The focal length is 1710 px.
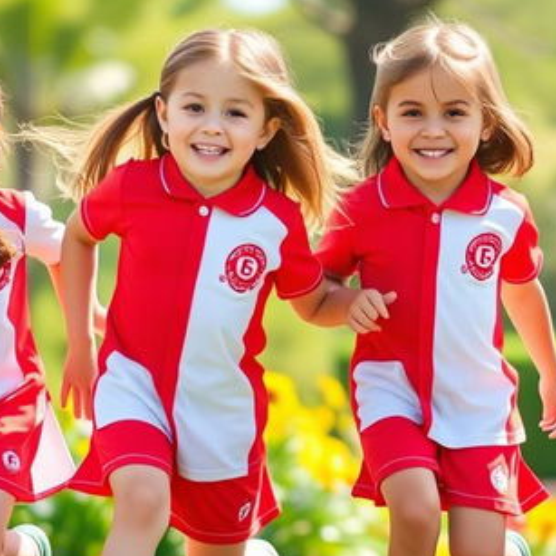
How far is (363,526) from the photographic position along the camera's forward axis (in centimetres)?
884

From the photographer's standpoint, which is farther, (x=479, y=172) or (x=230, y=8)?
(x=230, y=8)

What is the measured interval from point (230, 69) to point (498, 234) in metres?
0.84

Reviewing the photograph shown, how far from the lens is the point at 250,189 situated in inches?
179

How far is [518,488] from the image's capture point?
15.2 ft

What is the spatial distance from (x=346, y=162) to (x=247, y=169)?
28cm

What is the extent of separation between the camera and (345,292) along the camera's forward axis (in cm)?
454

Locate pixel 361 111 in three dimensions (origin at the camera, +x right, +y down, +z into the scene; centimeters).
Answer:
(69, -137, 1410)

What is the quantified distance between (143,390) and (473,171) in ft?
3.59

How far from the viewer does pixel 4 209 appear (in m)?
4.64

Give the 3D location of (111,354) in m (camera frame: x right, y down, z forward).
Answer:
(-0.43, 0.20, 4.43)

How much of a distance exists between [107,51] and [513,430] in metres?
18.9

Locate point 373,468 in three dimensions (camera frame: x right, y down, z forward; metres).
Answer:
(0.25, 0.49, 4.40)

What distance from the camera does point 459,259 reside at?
451 cm

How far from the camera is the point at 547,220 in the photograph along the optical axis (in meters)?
44.4

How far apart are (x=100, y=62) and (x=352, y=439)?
535 inches

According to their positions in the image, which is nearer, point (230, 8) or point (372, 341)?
point (372, 341)

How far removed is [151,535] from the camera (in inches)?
165

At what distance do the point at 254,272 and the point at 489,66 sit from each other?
0.88 m

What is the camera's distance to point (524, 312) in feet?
15.6
